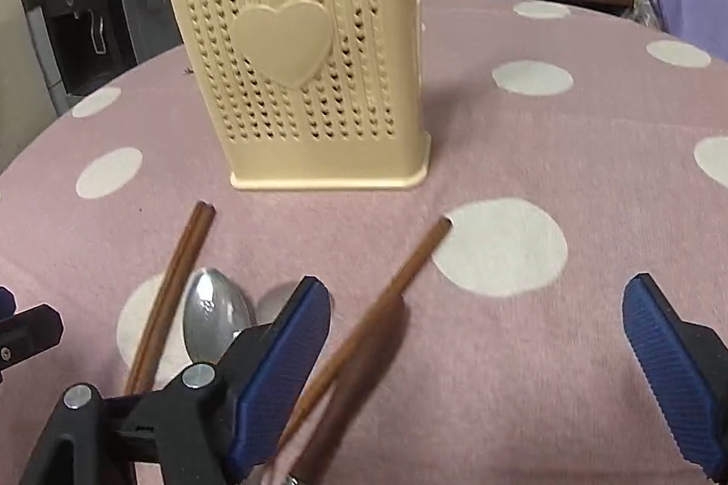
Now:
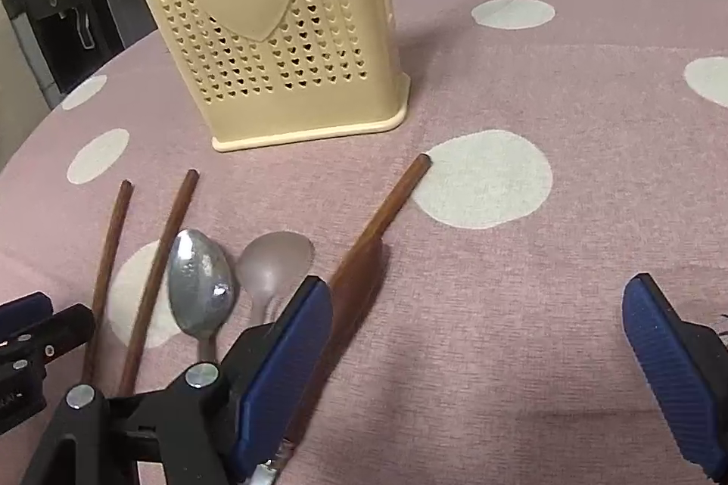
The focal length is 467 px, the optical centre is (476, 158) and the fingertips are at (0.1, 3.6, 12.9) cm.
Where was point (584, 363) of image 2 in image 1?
[591, 428]
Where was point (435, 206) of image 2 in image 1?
[454, 270]
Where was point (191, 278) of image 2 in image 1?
[210, 317]
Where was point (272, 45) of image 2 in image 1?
[303, 93]
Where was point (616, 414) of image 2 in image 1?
[618, 475]
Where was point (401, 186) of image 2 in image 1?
[422, 247]
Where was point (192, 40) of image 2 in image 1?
[223, 78]
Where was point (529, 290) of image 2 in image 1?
[542, 358]
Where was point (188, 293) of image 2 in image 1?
[206, 333]
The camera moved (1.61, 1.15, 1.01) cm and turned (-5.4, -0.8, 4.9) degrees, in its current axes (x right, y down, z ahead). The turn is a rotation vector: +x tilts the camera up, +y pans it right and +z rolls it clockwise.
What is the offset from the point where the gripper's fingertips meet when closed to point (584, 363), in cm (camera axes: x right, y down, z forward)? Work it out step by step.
In image 1: (591, 428)
Lens distortion: too large to triangulate
Depth by eye ≈ 15.3 cm
Right of the camera ≈ 3.9 cm
Down from the camera ≈ 7.4 cm
Offset = (right, down, depth) − fingertips = (3.9, 7.4, 15.3) − (0.1, 3.6, 12.9) = (3.8, 3.8, 2.4) cm
Between the fingers? no
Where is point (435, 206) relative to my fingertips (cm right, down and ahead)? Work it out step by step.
In image 1: (454, 270)
Lens distortion: small
Corrected for the turn = (454, 270) rotated by (5.4, 0.8, -4.9) degrees = (468, 226)
Disparity in x = 468 − 435 = 33 px
Pixels from centre = 468 − 476 = -8 px
Depth = (focal length × move right − pixels from centre × move ahead) ÷ disparity = (467 × 1.61 − (-8) × 1.01) ÷ 33 = (751.87 − (-8.08)) ÷ 33 = 759.95 ÷ 33 = 23.0 cm
Right of the camera = (x − centre x) × depth ÷ focal length = (435 − 476) × 23.0 ÷ 467 = -2.0 cm
Down from the camera = (y − centre y) × depth ÷ focal length = (206 − 158) × 23.0 ÷ 467 = 2.4 cm
Offset = (right, down, depth) − fingertips = (-2.0, 2.4, 23.0) − (0.1, 3.6, 12.9) = (-2.1, -1.2, 10.1) cm
Between the fingers? no
